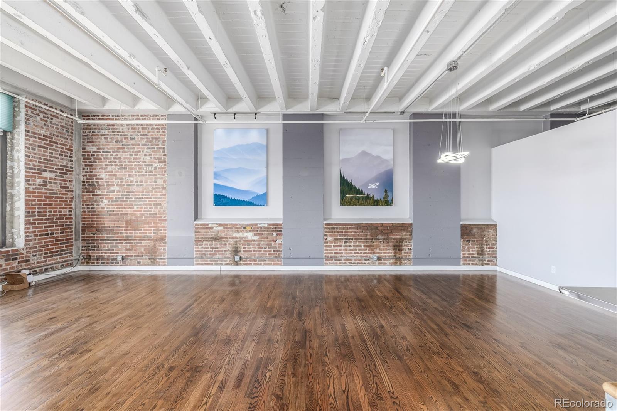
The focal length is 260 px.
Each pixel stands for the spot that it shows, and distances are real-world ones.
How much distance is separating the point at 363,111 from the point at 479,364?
14.9 ft

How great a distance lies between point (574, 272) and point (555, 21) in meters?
3.57

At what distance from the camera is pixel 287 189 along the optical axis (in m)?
5.59

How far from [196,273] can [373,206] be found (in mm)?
4063

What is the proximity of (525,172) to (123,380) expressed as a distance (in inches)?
258

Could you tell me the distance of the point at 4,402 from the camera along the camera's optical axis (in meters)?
1.81

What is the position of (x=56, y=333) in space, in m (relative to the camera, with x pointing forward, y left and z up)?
(2.77, 2.73, -1.39)

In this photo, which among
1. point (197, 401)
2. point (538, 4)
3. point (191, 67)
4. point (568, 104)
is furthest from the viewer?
point (568, 104)

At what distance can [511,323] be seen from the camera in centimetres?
302

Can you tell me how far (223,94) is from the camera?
5.05 meters

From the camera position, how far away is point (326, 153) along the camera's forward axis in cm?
579

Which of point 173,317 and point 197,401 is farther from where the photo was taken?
point 173,317

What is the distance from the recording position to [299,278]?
4930 millimetres

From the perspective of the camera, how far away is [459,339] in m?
2.64

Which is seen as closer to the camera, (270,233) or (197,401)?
(197,401)

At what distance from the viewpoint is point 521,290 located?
420 centimetres

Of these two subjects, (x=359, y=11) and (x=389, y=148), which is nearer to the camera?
(x=359, y=11)

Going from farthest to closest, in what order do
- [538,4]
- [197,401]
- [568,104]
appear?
[568,104]
[538,4]
[197,401]

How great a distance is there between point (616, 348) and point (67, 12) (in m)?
6.39

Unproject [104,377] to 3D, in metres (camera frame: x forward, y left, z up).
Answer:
(2.07, 1.65, -1.39)

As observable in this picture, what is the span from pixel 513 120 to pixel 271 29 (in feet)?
17.6

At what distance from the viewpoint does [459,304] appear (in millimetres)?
3605

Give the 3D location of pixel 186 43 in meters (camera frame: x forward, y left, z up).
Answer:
(3.47, 1.66, 2.20)
